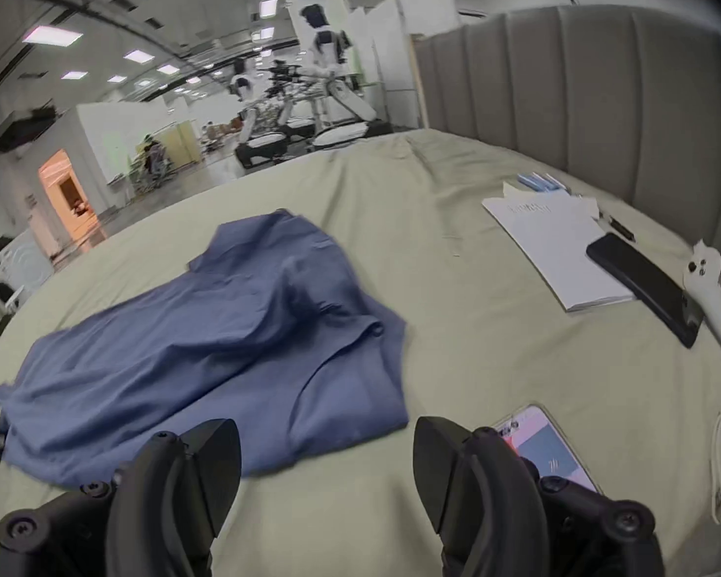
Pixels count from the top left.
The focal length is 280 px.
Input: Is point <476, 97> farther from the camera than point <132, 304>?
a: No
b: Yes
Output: b
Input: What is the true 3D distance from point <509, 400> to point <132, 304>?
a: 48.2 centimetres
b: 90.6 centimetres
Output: a
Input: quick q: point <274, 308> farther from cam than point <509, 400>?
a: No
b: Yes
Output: b
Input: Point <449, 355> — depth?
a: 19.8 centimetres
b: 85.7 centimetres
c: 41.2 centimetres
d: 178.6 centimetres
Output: a
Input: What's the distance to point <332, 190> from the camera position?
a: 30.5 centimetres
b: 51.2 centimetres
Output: b
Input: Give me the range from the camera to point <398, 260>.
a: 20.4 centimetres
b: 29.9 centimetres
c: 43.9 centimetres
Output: b
